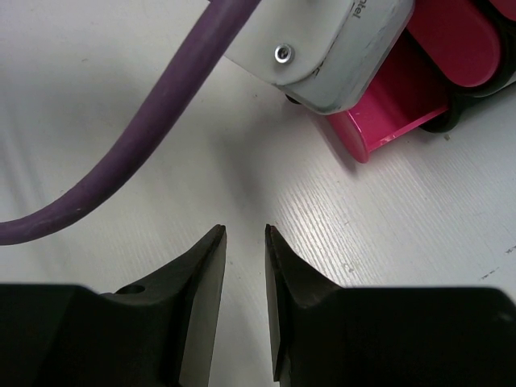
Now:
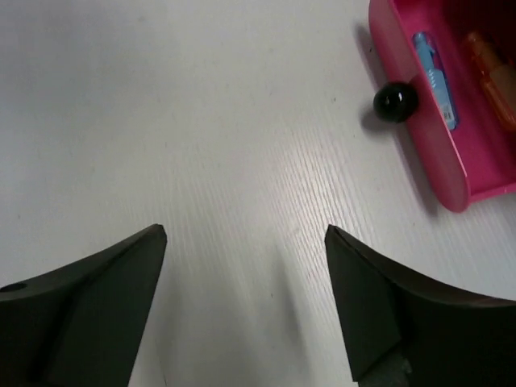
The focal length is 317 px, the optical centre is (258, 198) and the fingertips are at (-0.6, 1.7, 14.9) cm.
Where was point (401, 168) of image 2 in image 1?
[322, 140]
